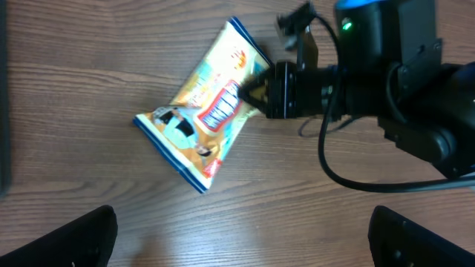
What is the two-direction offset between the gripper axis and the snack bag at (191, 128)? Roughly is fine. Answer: left 66 mm and down 72 mm
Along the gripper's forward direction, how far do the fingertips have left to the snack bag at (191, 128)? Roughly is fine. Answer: approx. 242 mm
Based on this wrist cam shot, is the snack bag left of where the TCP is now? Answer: yes
